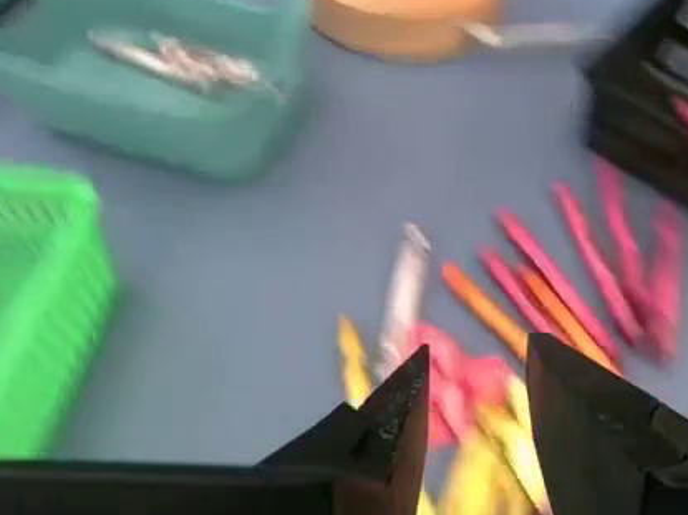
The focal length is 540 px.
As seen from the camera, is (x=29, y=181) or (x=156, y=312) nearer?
(x=29, y=181)

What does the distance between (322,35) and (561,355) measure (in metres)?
0.298

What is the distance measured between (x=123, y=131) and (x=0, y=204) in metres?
0.061

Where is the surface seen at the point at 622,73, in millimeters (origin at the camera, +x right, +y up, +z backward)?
(149, 99, -271)

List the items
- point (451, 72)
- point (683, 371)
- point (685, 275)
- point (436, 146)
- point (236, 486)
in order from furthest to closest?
point (451, 72) > point (436, 146) > point (685, 275) > point (683, 371) > point (236, 486)

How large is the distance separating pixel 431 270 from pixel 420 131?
3.44 inches

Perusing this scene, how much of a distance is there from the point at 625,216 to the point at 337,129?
0.159 metres

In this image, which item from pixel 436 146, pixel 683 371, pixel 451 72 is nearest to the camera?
pixel 683 371

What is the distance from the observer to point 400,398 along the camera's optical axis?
2.93 inches

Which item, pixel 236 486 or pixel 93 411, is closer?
pixel 236 486

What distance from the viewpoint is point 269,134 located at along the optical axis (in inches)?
10.73

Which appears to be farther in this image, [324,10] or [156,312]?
[324,10]

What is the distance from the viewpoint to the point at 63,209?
223mm

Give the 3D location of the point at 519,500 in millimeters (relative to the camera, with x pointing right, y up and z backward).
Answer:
(66, -91, -192)

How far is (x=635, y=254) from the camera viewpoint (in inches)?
9.47

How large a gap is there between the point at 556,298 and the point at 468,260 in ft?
0.146

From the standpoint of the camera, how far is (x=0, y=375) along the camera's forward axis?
7.08 inches

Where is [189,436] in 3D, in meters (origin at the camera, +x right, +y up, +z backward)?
(-0.060, -0.071, -0.221)

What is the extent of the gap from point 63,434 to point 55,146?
0.154 meters

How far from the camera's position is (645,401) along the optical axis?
6.7 centimetres

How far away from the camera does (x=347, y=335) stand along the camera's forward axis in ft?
0.764

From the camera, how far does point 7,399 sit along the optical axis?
0.185 meters

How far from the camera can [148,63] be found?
319 millimetres
